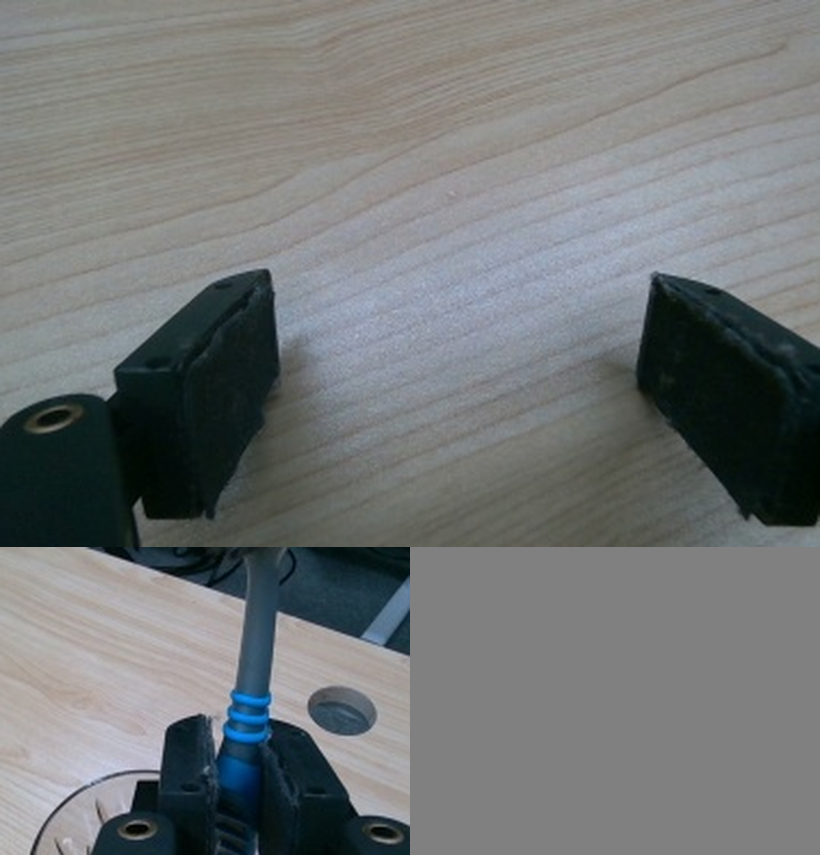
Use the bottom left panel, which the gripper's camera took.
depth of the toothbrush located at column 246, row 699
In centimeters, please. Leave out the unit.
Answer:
9.3
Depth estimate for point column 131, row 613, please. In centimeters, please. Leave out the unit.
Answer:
43.3
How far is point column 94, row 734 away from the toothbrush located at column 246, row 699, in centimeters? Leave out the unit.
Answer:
25.8
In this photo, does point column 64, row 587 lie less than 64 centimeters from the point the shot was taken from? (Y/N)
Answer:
Y
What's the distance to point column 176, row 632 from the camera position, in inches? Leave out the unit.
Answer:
16.3
